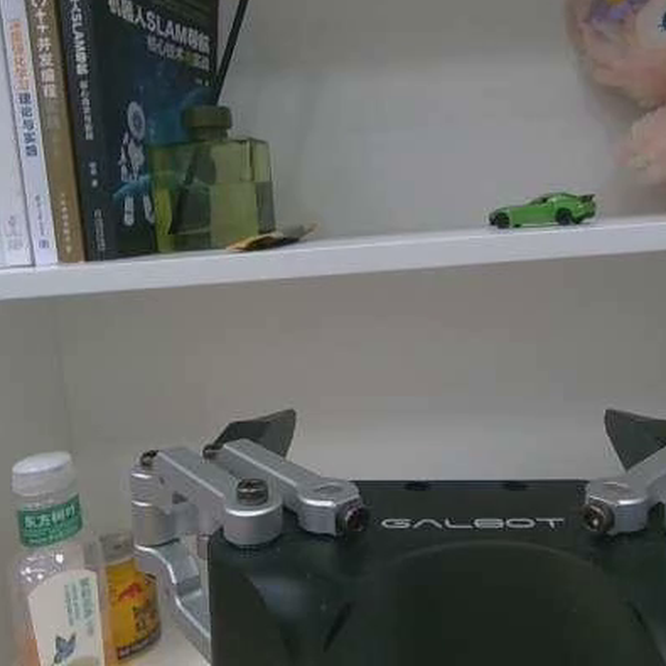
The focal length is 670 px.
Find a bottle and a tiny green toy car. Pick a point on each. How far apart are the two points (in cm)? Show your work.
Bottle: pixel (56, 572), depth ≈ 46.9 cm
Tiny green toy car: pixel (567, 209), depth ≈ 48.8 cm
Difference across the image ≈ 44.9 cm
Depth difference = 48.8 − 46.9 = 1.9 cm
Total distance = √(difference across the image² + depth difference²) = √(44.9² + 1.9²) = 44.9 cm
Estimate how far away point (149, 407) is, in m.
0.690
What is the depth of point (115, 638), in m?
0.553
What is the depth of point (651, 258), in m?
0.671
